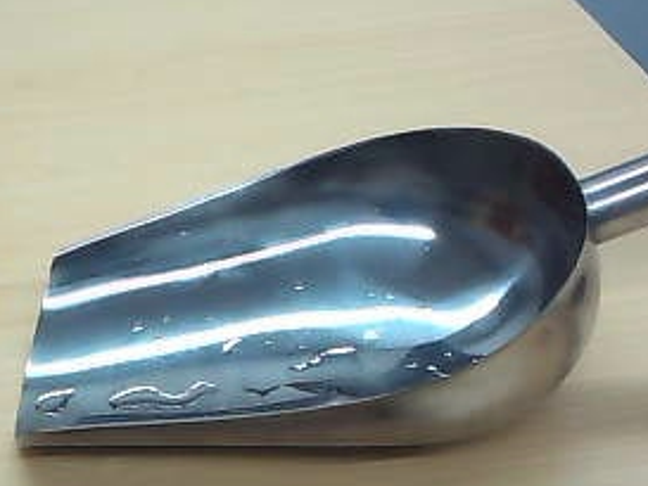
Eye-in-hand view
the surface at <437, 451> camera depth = 11.9 in
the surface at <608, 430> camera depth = 12.2 in
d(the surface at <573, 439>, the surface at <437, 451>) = 1.4 in
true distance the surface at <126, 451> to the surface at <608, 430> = 5.3 in
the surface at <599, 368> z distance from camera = 13.0 in
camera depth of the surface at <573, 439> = 12.0 in
